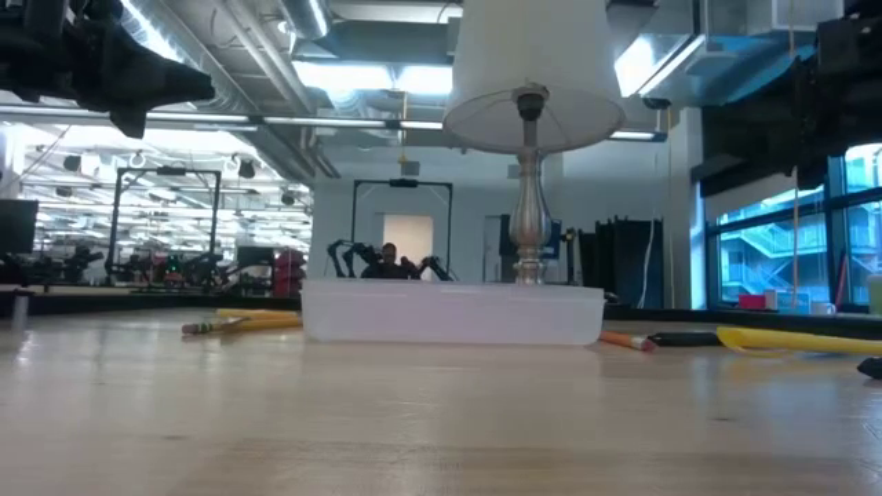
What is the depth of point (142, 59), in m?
0.38
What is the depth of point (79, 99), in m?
0.39
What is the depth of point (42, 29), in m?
0.30
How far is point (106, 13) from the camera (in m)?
0.40
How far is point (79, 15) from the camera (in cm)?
36.1
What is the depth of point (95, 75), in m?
0.38
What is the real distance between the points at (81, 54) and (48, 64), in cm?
3.0
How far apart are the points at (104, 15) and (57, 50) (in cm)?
12.9
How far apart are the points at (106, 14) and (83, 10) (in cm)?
3.3
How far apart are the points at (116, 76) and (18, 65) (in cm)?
6.8
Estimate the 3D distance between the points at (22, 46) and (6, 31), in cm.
1.5
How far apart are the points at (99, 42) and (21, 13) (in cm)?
6.8
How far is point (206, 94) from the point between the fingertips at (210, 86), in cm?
1.0
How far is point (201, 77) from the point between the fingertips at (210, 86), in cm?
1.4
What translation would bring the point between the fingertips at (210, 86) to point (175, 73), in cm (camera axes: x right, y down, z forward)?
-1.7, -0.1, -2.6
